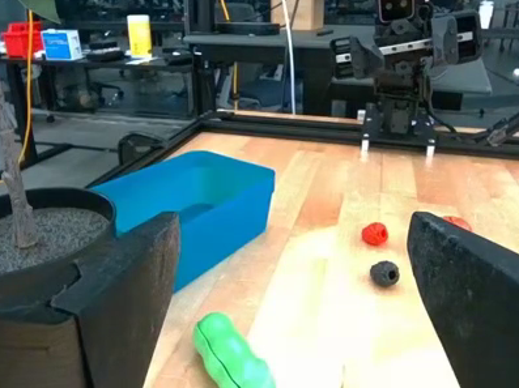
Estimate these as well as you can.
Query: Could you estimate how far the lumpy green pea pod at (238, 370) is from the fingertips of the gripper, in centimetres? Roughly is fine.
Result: 19 cm
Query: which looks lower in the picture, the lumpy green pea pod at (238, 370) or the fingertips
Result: the lumpy green pea pod at (238, 370)
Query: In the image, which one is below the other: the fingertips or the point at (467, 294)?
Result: the point at (467, 294)
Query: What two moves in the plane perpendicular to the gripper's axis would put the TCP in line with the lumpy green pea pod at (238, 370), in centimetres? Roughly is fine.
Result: left: 2 cm / down: 16 cm
